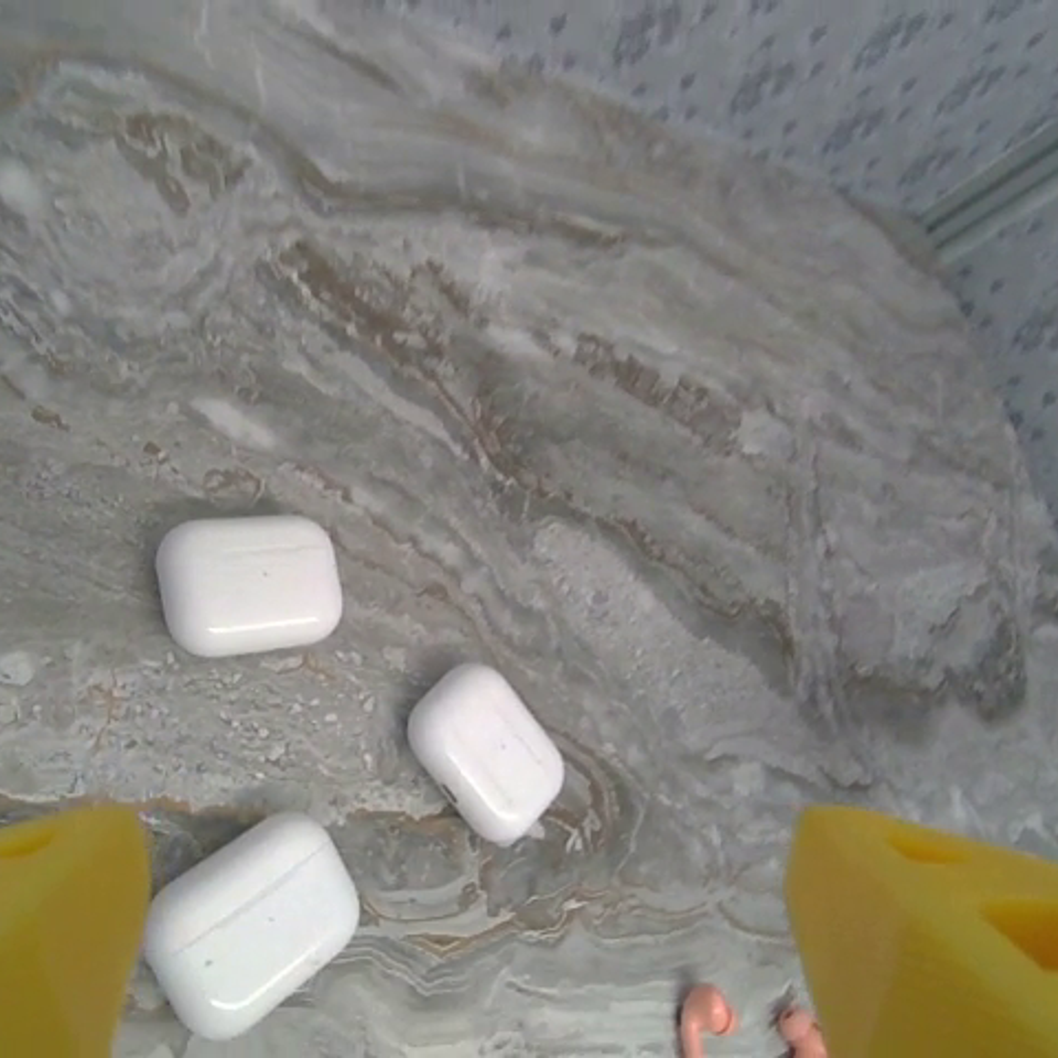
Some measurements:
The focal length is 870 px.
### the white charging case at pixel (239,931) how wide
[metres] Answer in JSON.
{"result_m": 0.057}

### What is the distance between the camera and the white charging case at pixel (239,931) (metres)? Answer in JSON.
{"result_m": 0.235}

